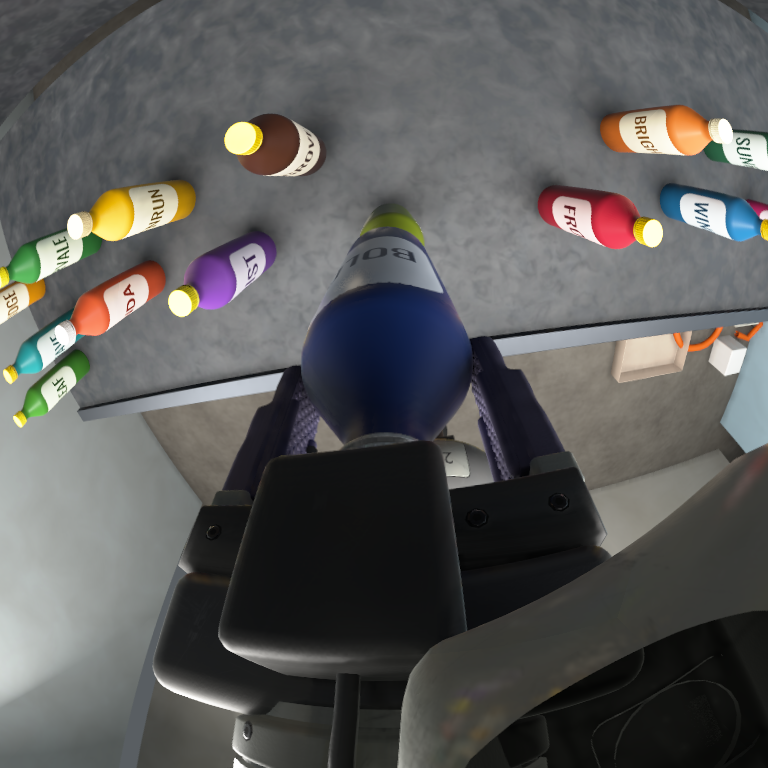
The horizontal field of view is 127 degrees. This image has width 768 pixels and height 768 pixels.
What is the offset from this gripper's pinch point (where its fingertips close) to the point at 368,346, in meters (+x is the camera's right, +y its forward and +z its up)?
(-0.008, -0.046, 0.009)

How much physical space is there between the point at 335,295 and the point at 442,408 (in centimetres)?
6.3

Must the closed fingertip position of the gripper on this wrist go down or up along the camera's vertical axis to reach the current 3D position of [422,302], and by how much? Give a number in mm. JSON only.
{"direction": "up", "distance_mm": 26}

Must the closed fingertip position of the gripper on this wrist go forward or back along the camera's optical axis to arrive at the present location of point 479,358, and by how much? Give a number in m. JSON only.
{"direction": "back", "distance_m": 0.027}

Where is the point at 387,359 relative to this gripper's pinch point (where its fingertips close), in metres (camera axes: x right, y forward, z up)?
(-0.002, -0.049, 0.004)

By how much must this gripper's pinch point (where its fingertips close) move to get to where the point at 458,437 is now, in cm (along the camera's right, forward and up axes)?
(40.1, 167.0, -29.4)

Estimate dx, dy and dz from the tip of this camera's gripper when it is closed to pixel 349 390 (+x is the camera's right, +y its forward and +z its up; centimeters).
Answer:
(-1.4, -4.9, -0.6)

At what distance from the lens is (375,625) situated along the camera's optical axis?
32 millimetres

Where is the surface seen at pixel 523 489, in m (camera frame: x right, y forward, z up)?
(0.030, 0.067, -0.023)

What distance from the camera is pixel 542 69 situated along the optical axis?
0.351m

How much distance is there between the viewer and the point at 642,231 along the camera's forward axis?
269 mm

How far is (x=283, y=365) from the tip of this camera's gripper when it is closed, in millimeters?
548

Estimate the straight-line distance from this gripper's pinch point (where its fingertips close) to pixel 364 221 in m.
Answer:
0.443

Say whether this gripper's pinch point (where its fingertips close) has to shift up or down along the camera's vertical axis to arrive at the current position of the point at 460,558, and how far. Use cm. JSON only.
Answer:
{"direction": "down", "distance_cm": 3.6}

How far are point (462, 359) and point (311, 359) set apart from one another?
57 mm

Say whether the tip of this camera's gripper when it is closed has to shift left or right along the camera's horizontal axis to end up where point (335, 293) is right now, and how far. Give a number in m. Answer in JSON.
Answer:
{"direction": "left", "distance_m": 0.023}

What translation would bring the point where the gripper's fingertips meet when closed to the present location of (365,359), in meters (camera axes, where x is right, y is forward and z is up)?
(-0.009, -0.048, 0.004)

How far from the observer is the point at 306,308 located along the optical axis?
60.1 cm

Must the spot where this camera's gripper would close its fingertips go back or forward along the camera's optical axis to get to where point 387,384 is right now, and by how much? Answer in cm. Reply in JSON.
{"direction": "back", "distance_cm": 5.3}

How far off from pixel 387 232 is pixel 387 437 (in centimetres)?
20.1
